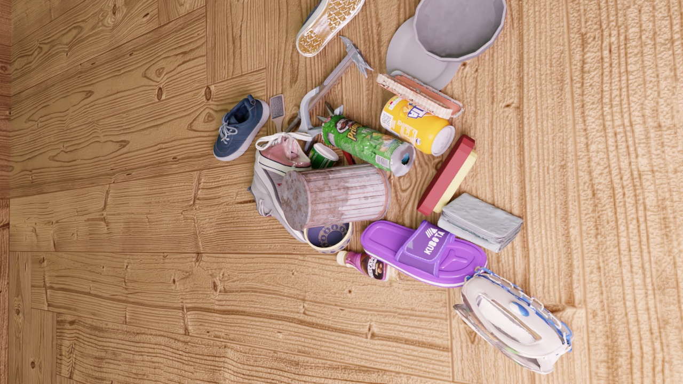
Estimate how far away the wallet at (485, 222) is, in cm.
90.2
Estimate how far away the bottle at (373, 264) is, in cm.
106.4
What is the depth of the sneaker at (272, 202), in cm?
122.3
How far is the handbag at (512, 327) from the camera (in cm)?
81.4
